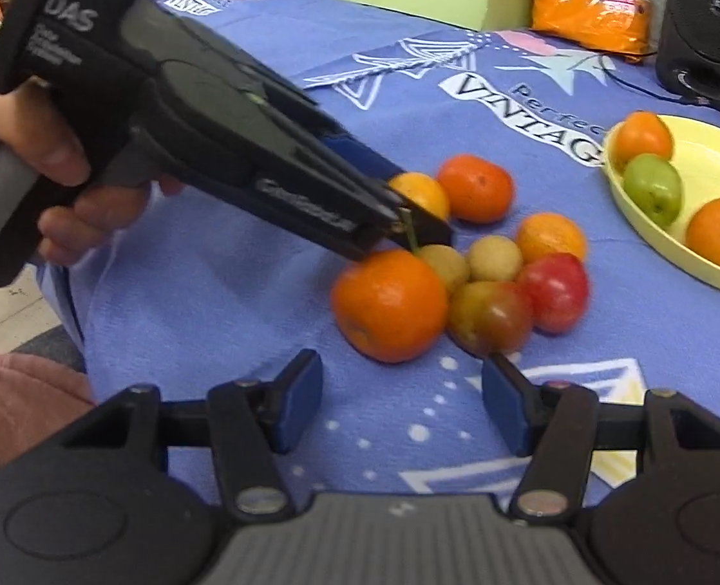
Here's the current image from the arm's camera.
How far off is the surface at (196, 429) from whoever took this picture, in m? The camera is 0.090 metres from the surface at (196, 429).
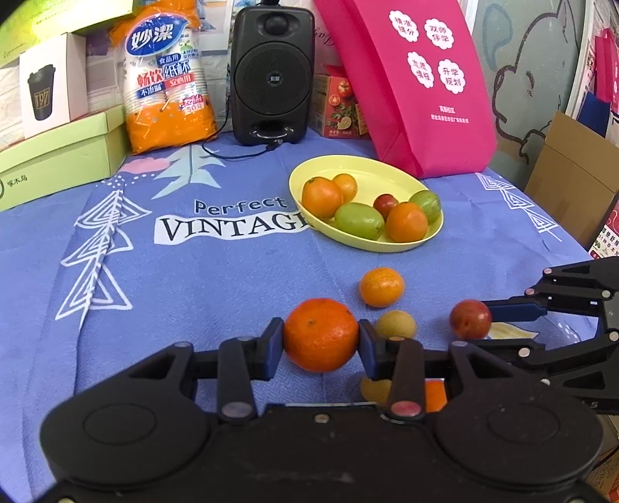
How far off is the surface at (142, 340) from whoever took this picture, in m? The camera is 0.162 metres from the surface at (142, 340).
